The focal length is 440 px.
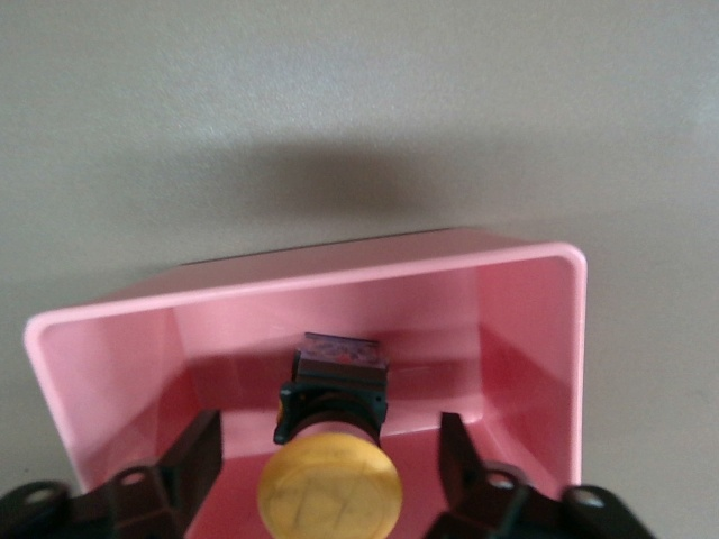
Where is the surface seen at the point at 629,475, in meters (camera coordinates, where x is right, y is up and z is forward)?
(0.137, -0.105, 0.221)

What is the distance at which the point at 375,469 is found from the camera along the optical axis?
112mm

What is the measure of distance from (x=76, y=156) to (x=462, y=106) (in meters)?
0.148

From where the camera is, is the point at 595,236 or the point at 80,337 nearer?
the point at 80,337

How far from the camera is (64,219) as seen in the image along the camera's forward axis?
16.9cm

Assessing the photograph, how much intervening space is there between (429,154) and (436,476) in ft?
0.438

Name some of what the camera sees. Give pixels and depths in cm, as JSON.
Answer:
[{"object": "yellow button", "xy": [330, 484], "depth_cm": 11.1}]

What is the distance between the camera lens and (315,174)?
171 mm

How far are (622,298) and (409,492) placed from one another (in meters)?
0.127

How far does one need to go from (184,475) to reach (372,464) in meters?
0.054

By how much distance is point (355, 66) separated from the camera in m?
0.162

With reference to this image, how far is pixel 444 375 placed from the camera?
0.647ft

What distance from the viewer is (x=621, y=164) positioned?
17.9cm

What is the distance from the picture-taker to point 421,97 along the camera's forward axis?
0.546 feet

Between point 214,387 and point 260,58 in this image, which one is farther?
point 214,387

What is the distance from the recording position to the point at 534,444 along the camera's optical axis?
0.158 metres

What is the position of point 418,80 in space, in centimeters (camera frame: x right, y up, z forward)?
(2.1, 7.3, 16.5)

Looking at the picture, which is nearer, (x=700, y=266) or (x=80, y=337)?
(x=80, y=337)
